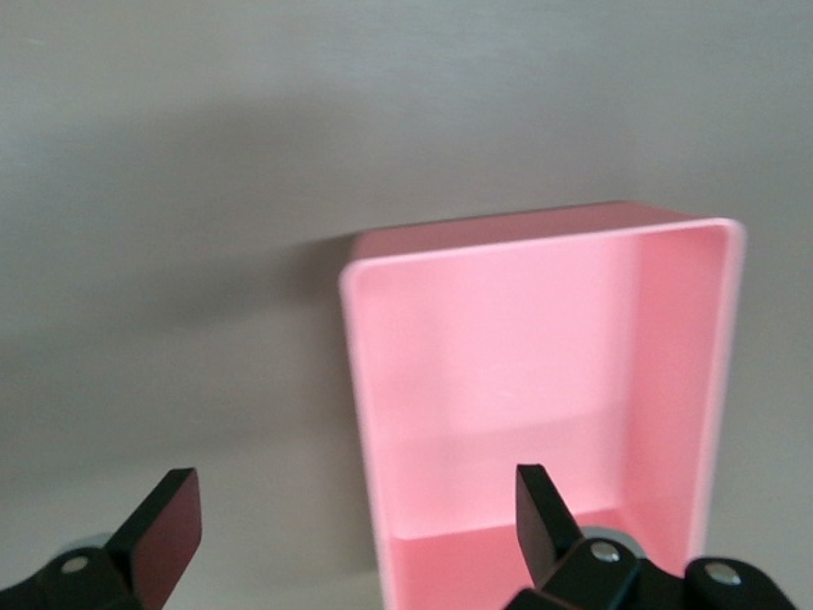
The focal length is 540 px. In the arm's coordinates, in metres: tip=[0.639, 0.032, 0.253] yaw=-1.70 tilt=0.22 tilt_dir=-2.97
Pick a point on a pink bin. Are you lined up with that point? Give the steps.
Pink bin: pixel (529, 362)
Going straight down, the gripper lands at: (353, 294)
Offset right in the image ≈ 0.146 m
Offset up in the image ≈ -0.104 m
Image right, in the arm's axes = (cos(yaw), sin(yaw)) = (cos(-1.70), sin(-1.70)) = (-0.129, -0.992)
Image up, in the arm's axes = (-sin(yaw), cos(yaw)) = (0.992, -0.129)
Move = offset right × image right + offset up × image up = 0.146 × (-0.129, -0.992) + (-0.104) × (0.992, -0.129) = (-0.122, -0.131) m
Target = tip + move = (0.639, 0.032) + (-0.122, -0.131) = (0.517, -0.099) m
Distance to move = √((-0.122)² + (-0.131)²) = 0.179 m
Lined up (within 0.02 m)? 0.179 ≥ 0.02, so no
